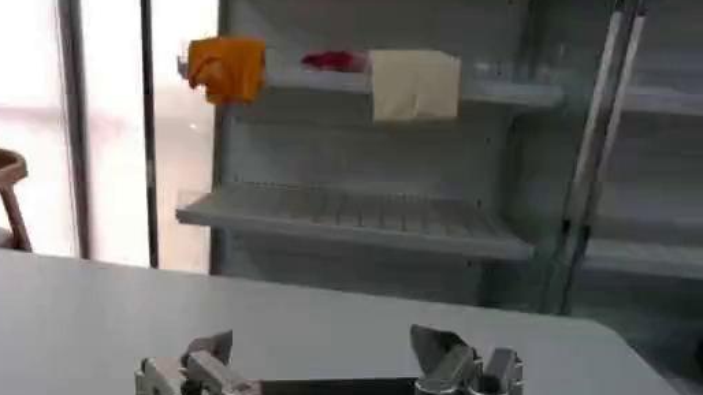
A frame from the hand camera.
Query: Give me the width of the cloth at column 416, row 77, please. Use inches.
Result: 7.6 in
